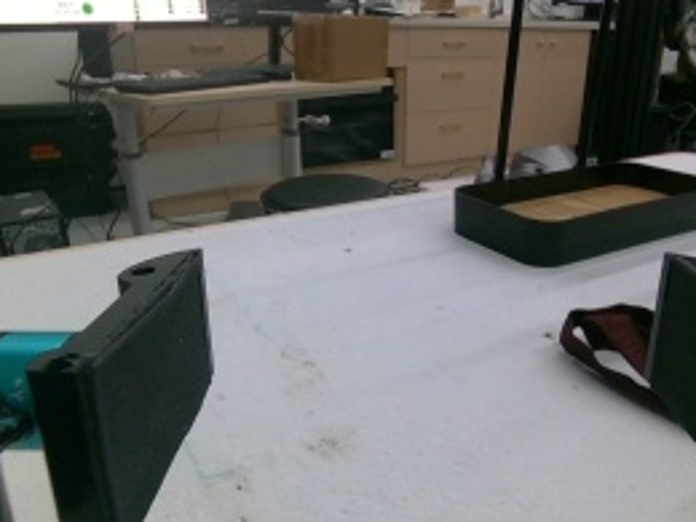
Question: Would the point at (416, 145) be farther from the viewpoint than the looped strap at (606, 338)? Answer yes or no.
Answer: yes

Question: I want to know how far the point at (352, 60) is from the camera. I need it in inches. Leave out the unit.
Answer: 66.6

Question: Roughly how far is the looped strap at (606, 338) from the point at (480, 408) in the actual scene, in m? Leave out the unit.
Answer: 0.063

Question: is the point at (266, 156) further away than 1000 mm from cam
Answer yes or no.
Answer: yes

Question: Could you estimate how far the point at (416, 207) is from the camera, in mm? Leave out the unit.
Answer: 481

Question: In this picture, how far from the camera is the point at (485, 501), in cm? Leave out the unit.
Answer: 18.1

